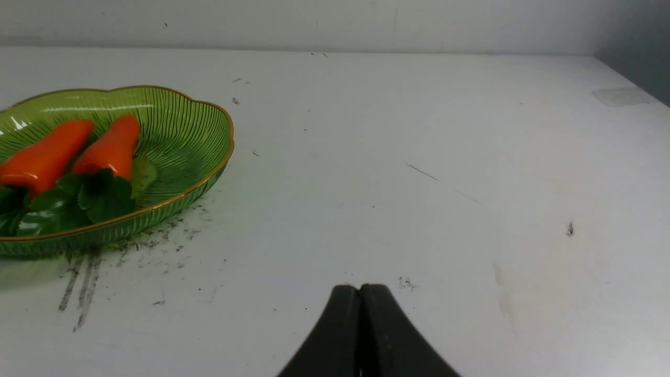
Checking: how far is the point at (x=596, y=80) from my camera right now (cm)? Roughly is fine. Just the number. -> 66
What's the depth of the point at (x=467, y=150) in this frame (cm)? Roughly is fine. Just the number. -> 49
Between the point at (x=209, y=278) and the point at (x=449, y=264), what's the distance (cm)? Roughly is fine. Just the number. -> 17
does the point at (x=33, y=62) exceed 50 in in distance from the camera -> No
